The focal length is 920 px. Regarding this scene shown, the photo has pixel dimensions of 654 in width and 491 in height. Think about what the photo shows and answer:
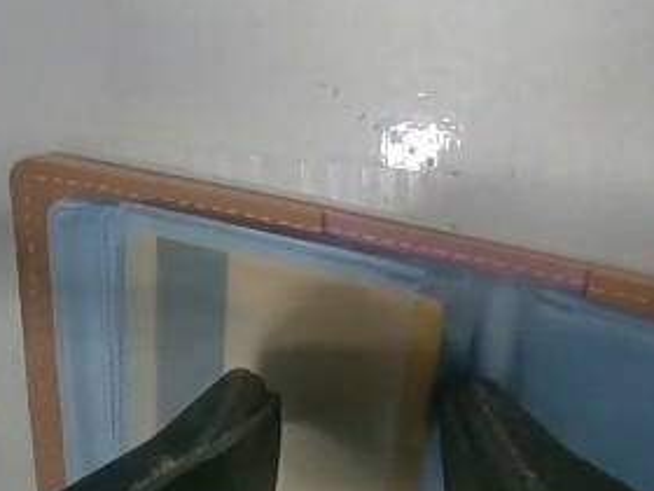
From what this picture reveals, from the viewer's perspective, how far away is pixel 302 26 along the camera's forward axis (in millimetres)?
141

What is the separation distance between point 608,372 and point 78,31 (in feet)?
0.33

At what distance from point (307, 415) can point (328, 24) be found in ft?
0.21

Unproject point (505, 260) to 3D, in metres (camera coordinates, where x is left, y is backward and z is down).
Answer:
(-0.027, -0.138, 0.003)

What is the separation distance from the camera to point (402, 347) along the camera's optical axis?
14.8cm

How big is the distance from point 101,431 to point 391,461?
0.194ft

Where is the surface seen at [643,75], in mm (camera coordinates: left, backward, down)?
(-44, -125, -23)

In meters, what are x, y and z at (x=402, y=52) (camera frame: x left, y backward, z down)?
(-0.012, -0.137, -0.028)

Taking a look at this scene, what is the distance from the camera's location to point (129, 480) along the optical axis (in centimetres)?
9.7

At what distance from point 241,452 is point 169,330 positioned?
50mm

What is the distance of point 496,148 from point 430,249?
1.8 centimetres

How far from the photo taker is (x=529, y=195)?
0.449 feet

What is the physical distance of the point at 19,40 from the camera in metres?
0.16

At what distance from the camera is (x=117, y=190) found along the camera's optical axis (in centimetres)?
16.0

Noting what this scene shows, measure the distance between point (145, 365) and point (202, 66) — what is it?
0.06m

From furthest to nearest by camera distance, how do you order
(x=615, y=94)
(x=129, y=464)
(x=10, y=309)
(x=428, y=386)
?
(x=10, y=309)
(x=428, y=386)
(x=615, y=94)
(x=129, y=464)

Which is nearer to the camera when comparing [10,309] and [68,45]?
[68,45]

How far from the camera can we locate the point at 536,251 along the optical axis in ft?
0.46

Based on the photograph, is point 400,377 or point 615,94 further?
point 400,377

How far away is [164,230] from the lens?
157 millimetres

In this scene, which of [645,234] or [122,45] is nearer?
[645,234]

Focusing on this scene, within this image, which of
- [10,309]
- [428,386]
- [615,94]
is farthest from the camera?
[10,309]

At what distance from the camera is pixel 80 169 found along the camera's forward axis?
6.37 inches
